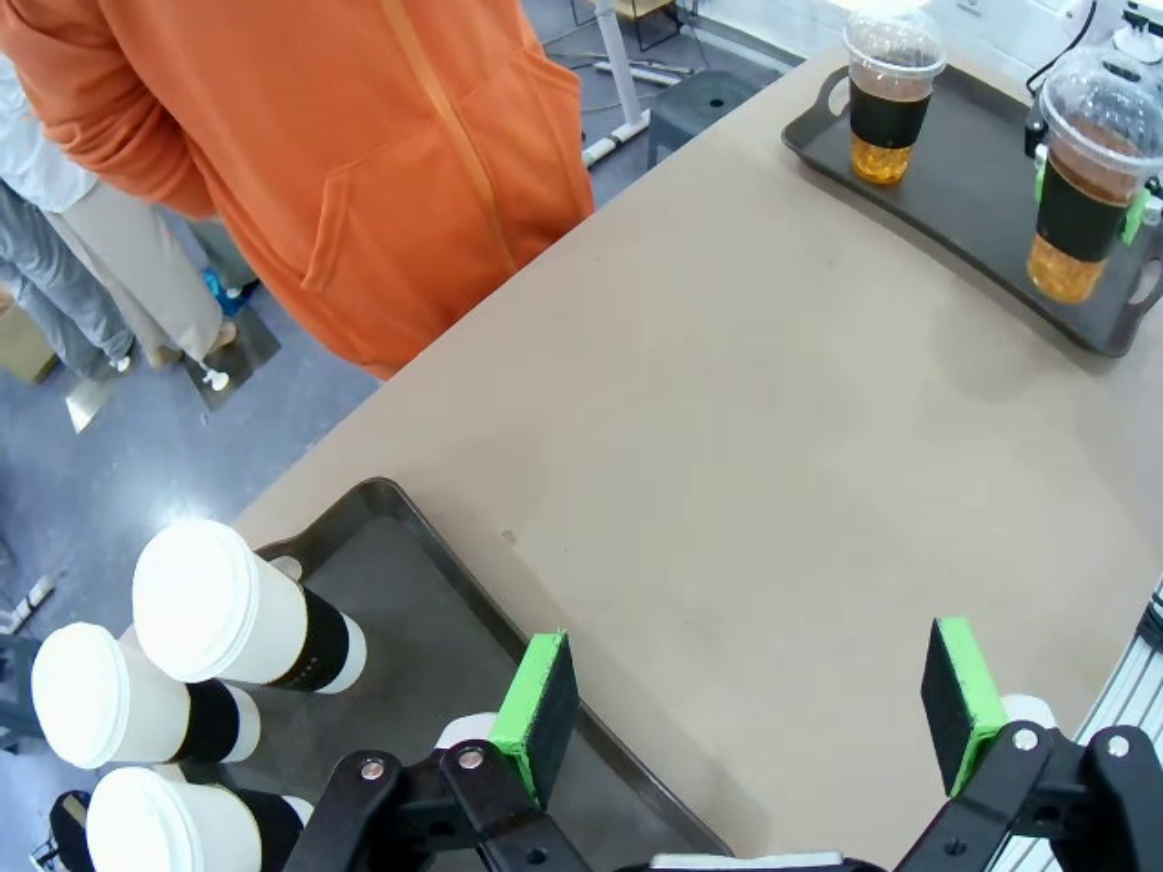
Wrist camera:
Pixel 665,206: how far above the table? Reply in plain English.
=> It's 0.0 cm up.
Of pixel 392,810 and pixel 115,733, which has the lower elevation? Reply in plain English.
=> It's pixel 115,733.
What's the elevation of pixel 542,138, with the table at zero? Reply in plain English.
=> Its height is 5.3 cm.
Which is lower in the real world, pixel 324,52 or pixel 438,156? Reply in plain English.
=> It's pixel 438,156.
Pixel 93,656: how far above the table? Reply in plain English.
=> Its height is 17.6 cm.
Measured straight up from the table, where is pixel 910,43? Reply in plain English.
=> Its height is 15.1 cm.
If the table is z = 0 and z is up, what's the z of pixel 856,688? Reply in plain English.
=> Its height is 0.0 cm.
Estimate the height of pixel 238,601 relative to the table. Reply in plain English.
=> Its height is 16.9 cm.
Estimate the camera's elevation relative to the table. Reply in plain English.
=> The camera is at 44.2 cm.
